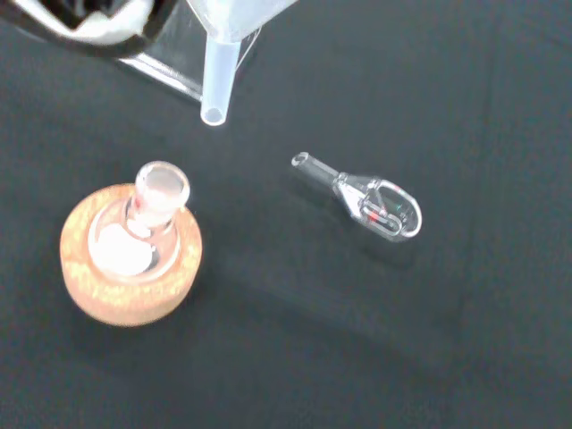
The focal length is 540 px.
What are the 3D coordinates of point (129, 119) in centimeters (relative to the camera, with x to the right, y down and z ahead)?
(-11.4, -6.9, 39.1)

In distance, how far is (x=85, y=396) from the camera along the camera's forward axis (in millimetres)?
301

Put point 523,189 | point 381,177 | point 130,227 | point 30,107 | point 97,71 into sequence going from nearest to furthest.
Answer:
point 130,227
point 30,107
point 97,71
point 381,177
point 523,189

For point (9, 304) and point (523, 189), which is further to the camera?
point (523, 189)

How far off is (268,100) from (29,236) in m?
0.206

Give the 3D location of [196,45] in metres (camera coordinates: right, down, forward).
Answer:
(-0.074, -0.138, 0.443)

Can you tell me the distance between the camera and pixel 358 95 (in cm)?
47.5

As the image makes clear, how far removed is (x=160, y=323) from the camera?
331 millimetres

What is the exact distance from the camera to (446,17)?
1.861 feet

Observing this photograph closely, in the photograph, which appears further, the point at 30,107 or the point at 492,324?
the point at 492,324

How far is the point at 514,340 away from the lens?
15.98 inches

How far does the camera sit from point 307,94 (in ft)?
1.497

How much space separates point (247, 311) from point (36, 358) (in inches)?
4.85

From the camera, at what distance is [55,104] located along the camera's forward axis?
14.90 inches

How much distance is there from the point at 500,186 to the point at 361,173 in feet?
0.437

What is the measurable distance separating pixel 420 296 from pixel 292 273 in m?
0.098

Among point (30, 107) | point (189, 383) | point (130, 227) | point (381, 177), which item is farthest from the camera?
point (381, 177)

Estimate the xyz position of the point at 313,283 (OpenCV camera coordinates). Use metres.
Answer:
(0.017, 0.047, 0.376)

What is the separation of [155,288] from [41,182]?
10.9 cm

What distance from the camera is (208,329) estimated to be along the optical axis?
339mm

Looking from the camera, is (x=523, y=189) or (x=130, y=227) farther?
(x=523, y=189)

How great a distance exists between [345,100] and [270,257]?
0.168 meters

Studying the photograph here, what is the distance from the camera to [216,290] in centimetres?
35.2
